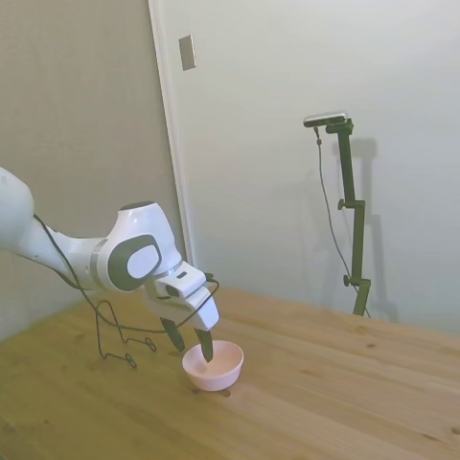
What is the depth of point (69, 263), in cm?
66.4
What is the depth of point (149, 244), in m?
0.639
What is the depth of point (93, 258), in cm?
62.7
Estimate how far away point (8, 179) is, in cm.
47.4
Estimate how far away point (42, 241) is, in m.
0.620
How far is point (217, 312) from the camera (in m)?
0.704
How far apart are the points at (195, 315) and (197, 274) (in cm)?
7.7
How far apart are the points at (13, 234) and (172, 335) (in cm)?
43.8
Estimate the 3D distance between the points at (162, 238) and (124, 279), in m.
0.112
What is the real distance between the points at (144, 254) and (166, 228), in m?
0.081
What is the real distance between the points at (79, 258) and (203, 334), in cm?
27.9
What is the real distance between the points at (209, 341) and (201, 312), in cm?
10.6
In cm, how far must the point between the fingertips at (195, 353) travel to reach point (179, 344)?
4.3
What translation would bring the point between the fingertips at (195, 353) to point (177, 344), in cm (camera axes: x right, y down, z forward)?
-4.0, -1.3, 1.7
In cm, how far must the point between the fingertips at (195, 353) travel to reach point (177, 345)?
4.5
